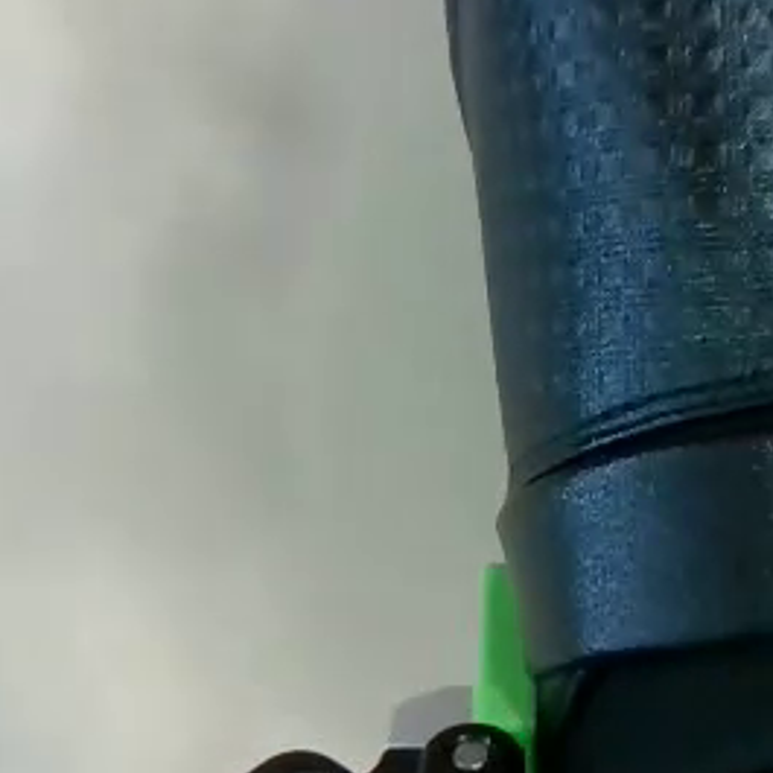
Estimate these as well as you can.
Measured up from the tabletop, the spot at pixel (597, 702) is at 12.6 cm.
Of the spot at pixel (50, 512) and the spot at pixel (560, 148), the spot at pixel (50, 512) is lower.
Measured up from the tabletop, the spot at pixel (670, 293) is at 10.8 cm.
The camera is 21.1 cm above the tabletop.
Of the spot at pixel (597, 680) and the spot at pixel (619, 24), the spot at pixel (619, 24) is lower.
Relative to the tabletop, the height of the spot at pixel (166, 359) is 0.0 cm.
